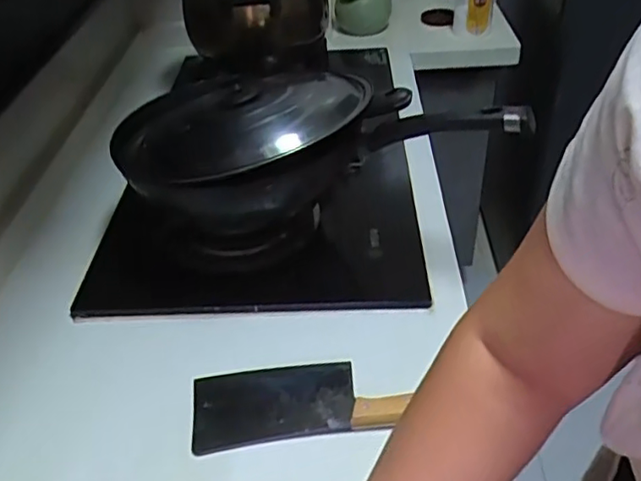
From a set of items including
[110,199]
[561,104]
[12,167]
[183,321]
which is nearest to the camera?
[183,321]

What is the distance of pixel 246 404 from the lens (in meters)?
0.638

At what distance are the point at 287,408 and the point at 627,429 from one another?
0.357 metres

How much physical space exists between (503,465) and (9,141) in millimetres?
858

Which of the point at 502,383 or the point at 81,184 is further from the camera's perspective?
the point at 81,184

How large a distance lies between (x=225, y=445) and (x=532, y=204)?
99.5cm

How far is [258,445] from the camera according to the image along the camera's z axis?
2.015 feet

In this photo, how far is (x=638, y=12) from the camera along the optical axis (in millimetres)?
1277

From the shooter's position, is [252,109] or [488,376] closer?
[488,376]

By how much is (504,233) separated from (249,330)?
2.759ft

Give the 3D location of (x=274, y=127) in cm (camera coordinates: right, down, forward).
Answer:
(-4.8, -11.8, 63.7)

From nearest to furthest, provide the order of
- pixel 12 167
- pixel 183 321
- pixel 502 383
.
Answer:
pixel 502 383 < pixel 183 321 < pixel 12 167

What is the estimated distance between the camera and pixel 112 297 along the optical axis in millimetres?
816

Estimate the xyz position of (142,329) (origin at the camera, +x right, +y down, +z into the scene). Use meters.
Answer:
(-0.221, 0.110, 0.768)

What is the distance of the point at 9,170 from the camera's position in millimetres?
1024

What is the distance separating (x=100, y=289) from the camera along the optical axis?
81.2 centimetres

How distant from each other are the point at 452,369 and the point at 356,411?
0.224m

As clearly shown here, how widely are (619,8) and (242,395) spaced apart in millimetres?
1112

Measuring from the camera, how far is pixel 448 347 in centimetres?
41.0

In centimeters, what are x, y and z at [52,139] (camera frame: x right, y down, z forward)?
(-43.5, -16.3, 99.7)

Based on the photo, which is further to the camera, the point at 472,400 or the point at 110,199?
the point at 110,199

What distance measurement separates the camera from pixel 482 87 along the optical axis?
1.234 meters

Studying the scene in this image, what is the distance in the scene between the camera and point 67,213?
112.1 cm
